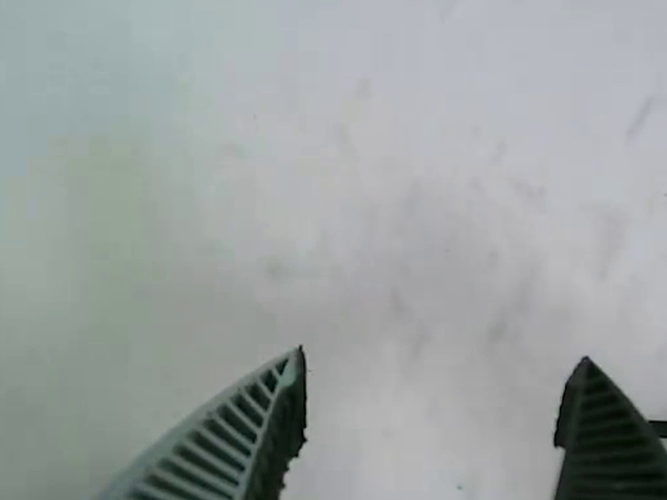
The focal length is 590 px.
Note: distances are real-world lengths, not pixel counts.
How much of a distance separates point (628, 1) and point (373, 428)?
15.7 centimetres

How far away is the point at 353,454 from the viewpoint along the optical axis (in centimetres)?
16.4

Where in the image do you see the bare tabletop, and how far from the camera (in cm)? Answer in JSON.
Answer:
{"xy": [445, 143], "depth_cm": 18.6}

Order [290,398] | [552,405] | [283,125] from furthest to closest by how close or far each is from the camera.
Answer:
1. [283,125]
2. [552,405]
3. [290,398]

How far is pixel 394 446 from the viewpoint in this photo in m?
0.164

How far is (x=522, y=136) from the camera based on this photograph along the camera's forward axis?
185mm

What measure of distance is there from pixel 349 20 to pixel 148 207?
90 millimetres

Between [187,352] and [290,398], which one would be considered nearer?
[290,398]

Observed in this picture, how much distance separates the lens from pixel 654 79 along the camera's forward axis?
187 mm

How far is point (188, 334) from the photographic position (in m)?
0.174

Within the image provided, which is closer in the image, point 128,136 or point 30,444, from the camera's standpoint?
point 30,444

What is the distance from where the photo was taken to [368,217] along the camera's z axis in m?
0.181

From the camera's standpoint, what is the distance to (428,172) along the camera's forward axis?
18.4cm

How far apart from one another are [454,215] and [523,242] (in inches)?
0.85

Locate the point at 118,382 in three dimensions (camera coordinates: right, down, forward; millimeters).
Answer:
(-62, 38, 172)

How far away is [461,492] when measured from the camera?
6.34 inches

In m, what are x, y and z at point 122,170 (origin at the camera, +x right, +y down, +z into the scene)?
(-0.067, -0.025, 0.189)
